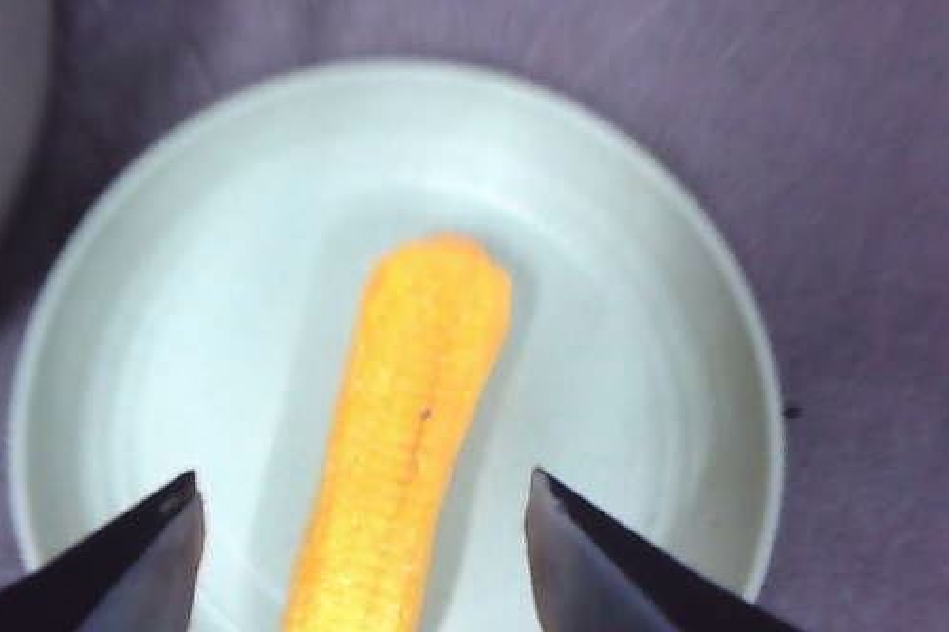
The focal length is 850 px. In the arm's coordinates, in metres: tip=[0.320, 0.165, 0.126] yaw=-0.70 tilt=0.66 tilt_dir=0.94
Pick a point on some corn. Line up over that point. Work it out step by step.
Corn: pixel (437, 297)
Where the gripper would land: (379, 523)
Gap right in the image ≈ 0.015 m
Gap up in the image ≈ 0.056 m
Image right, in the arm's axes = (cos(yaw), sin(yaw)) = (cos(-0.70), sin(-0.70)) = (0.765, -0.644)
Image up, in the arm's axes = (-sin(yaw), cos(yaw)) = (0.644, 0.765)
Move = gap right * image right + gap up * image up = 0.015 * (0.765, -0.644) + 0.056 * (0.644, 0.765) = (0.048, 0.033) m
Goal = tip + move = (0.320, 0.165) + (0.048, 0.033) = (0.368, 0.198) m
Length of the move = sqrt(0.048^2 + 0.033^2) = 0.058 m
Already lined up (within 0.02 m)? 0.058 >= 0.02, so no
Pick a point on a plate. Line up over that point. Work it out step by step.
Plate: pixel (188, 338)
Where the gripper would land: (379, 523)
Gap right in the image ≈ -0.058 m
Gap up in the image ≈ 0.055 m
Image right, in the arm's axes = (cos(yaw), sin(yaw)) = (cos(-0.70), sin(-0.70)) = (0.765, -0.644)
Image up, in the arm's axes = (-sin(yaw), cos(yaw)) = (0.644, 0.765)
Move = gap right * image right + gap up * image up = -0.058 * (0.765, -0.644) + 0.055 * (0.644, 0.765) = (-0.009, 0.079) m
Goal = tip + move = (0.320, 0.165) + (-0.009, 0.079) = (0.311, 0.244) m
Length of the move = sqrt((-0.009)^2 + 0.079^2) = 0.080 m
Already lined up (within 0.02 m)? 0.080 >= 0.02, so no
